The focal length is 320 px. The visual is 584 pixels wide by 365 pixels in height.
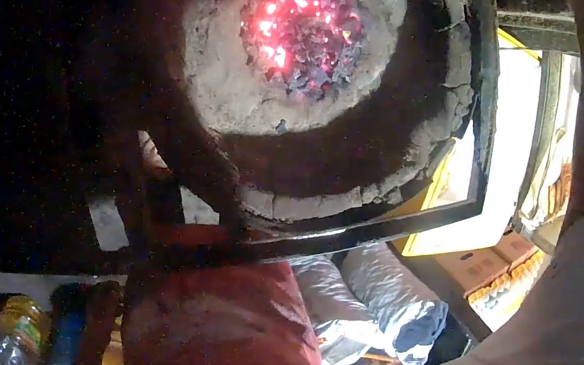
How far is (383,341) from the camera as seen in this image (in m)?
1.106

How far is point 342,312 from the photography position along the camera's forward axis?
44.16 inches

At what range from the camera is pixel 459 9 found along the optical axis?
17.13 inches

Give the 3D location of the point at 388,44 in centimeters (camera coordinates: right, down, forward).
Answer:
(19.4, -26.1, 56.9)

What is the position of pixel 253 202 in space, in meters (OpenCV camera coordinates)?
(-0.056, 0.029, 0.468)

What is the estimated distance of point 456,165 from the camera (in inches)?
40.18

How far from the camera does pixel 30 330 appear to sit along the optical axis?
1052 mm

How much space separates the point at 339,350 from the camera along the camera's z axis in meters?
1.147

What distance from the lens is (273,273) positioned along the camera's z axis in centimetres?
64.5

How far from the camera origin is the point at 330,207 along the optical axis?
1.644ft

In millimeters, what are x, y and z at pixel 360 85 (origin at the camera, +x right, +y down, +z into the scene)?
(133, -180, 588)

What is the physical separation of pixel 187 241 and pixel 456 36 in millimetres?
631

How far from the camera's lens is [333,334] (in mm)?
1038
